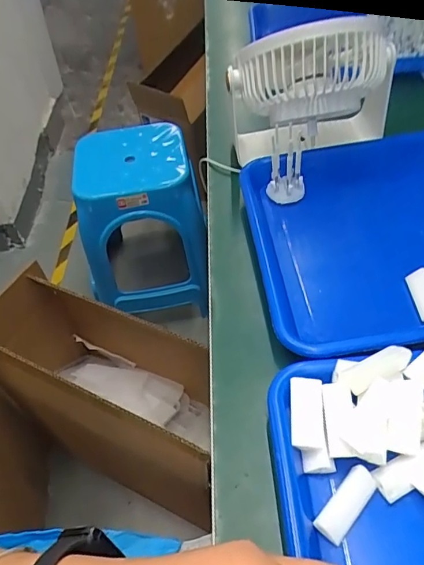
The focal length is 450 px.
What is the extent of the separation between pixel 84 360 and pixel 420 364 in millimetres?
853

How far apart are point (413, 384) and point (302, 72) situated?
0.292 m

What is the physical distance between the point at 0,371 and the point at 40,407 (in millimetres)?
94

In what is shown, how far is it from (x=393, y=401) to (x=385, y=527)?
0.075 m

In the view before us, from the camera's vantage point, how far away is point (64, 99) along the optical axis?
2203 mm

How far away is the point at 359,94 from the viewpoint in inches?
17.45

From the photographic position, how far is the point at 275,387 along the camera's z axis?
31.6 cm

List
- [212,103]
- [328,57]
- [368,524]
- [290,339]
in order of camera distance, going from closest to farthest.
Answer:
[368,524] → [290,339] → [328,57] → [212,103]

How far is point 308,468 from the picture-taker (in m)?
0.296

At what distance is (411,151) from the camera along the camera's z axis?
488 mm

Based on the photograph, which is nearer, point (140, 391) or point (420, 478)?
point (420, 478)

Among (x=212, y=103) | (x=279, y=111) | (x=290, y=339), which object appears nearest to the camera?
(x=290, y=339)

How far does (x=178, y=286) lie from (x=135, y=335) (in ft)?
0.969

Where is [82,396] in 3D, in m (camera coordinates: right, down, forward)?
(-0.194, 0.171, 0.677)

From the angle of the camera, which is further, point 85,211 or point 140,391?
point 85,211

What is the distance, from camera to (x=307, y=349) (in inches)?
13.37

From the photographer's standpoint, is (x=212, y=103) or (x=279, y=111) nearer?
(x=279, y=111)

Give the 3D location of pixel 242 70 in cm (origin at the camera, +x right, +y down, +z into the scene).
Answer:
(3.1, -21.4, 45.4)

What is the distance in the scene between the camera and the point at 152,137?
105.7 centimetres

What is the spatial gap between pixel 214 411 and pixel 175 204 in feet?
2.496

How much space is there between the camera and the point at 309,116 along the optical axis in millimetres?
455

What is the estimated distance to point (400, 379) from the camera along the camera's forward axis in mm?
302

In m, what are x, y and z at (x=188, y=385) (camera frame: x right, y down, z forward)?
(-0.052, 0.223, 0.983)
